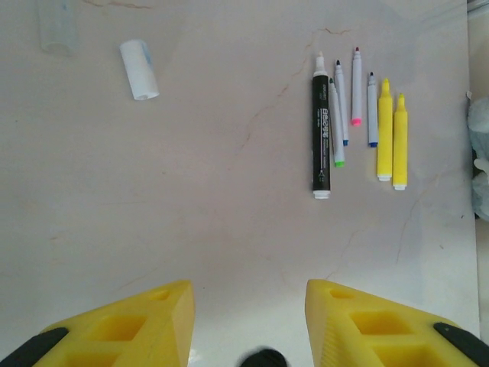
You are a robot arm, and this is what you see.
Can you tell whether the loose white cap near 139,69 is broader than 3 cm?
Nope
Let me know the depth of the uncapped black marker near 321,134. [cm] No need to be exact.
The depth is 27 cm.
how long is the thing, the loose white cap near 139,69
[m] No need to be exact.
around 0.03 m
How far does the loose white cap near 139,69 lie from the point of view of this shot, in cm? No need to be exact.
It's about 17 cm away.
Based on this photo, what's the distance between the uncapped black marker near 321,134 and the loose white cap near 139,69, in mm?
About 164 mm, straight-line.
